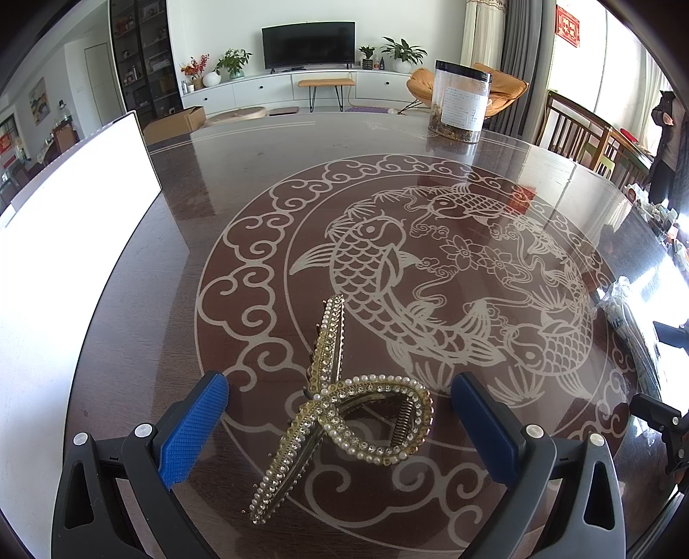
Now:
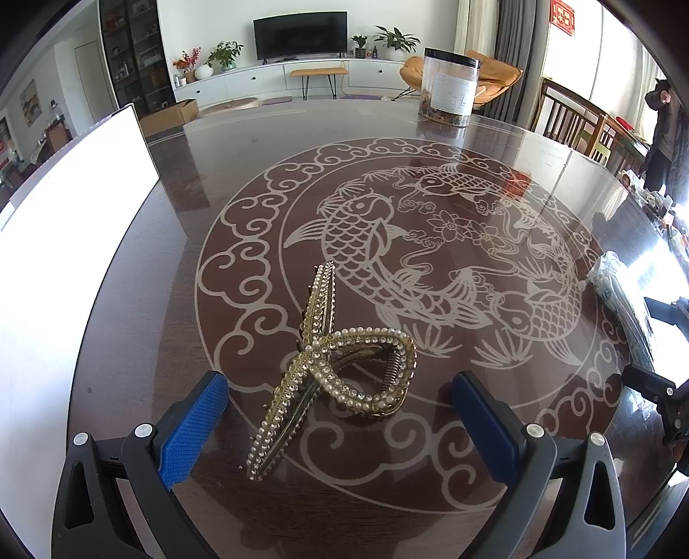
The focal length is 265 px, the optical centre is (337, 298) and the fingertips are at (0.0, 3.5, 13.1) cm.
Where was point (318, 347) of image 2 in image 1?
[327, 396]
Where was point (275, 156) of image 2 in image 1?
[282, 172]
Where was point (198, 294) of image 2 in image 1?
[198, 322]
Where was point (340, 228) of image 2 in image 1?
[349, 254]
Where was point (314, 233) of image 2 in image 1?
[321, 259]
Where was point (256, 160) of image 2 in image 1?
[262, 175]
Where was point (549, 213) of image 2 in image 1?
[561, 235]
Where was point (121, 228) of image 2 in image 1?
[121, 242]
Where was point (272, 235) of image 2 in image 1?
[277, 260]
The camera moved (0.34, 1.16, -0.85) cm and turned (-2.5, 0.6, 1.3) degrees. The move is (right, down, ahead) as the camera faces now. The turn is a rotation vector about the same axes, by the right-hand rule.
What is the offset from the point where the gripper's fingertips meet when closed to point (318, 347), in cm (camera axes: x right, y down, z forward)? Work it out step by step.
Match in image 1: (327, 396)
Lens distortion: too large to triangulate
Estimated depth ≈ 9.6 cm
Right of the camera = (x - centre x) * depth / focal length = (318 - 337) * 9.6 / 265 = -0.7 cm
Down from the camera = (y - centre y) * depth / focal length = (347 - 298) * 9.6 / 265 = 1.8 cm
From the fingertips = (right, down, depth) - fingertips = (-0.7, 1.8, 9.6) - (0.0, 3.5, 13.1) = (-0.7, -1.7, -3.5) cm
Between the fingers? no
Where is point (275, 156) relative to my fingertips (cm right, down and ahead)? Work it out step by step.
Match in image 1: (282, 172)
Lens distortion: too large to triangulate
Estimated depth ≈ 23.3 cm
Right of the camera ≈ -6.2 cm
Down from the camera ≈ -14.1 cm
From the fingertips = (right, down, depth) - fingertips = (-6.2, -14.1, 23.3) - (0.0, 3.5, 13.1) = (-6.2, -17.6, 10.2) cm
Between the fingers? no
